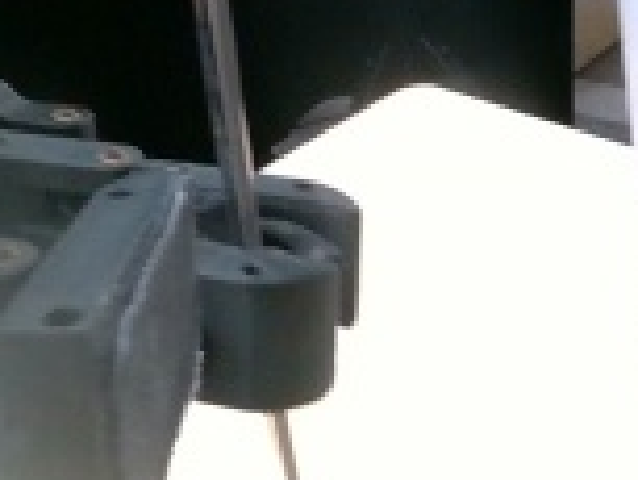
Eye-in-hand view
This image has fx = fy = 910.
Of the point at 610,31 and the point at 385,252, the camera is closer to the point at 385,252.
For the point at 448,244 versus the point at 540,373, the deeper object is the point at 448,244.
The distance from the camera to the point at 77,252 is 3 inches.
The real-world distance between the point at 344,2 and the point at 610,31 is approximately 33 inches.
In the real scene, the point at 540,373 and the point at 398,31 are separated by 49 inches, point to point.
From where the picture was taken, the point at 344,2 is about 60 inches away.
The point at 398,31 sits 63 inches from the camera.
